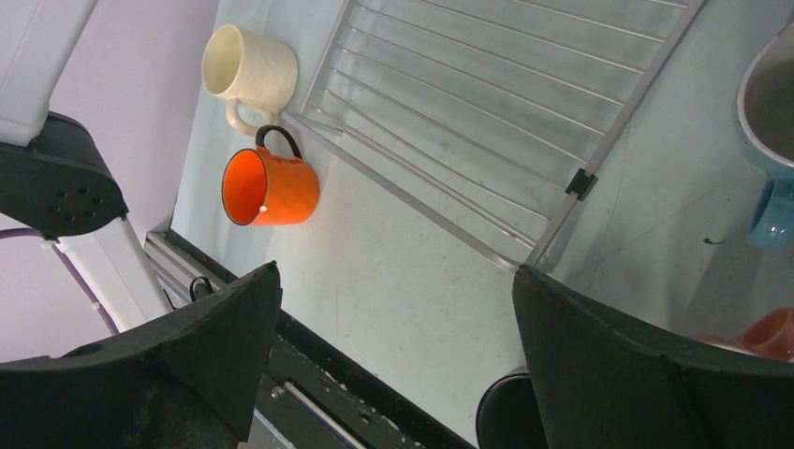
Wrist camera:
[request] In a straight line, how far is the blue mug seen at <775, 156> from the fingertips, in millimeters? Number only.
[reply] 197
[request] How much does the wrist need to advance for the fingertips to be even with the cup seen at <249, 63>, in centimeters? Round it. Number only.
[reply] 38
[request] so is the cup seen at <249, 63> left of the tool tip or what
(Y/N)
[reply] Y
